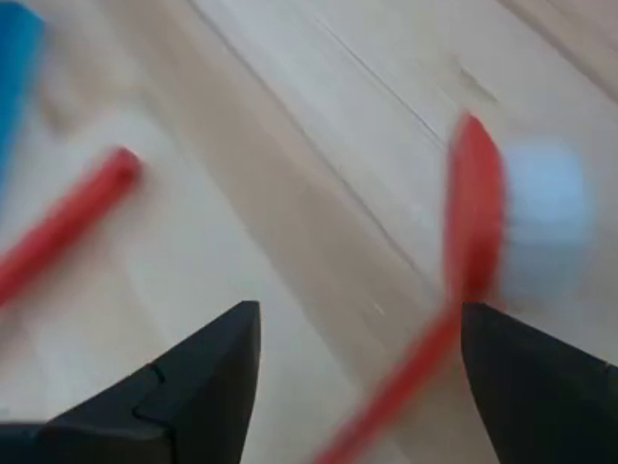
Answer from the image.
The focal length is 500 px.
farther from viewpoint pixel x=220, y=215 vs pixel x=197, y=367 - pixel x=220, y=215
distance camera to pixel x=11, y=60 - 0.189 metres
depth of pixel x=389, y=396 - 0.138 metres
